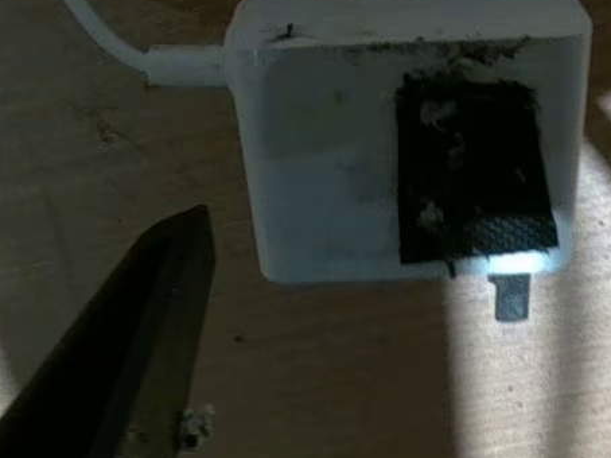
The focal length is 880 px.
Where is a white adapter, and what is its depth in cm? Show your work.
Pixel: (407, 90)
Endpoints: (242, 140), (582, 126)
Span in the image = √((582 - 242)² + (140 - 126)²) = 340 px
Physical span ≈ 5.4 cm
Distance from the camera = focal length × physical span / span in the image = 880 × 5.4 / 340 = 14.0 cm
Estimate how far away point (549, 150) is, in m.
0.141
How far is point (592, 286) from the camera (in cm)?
19.9
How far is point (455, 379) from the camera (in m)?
0.212
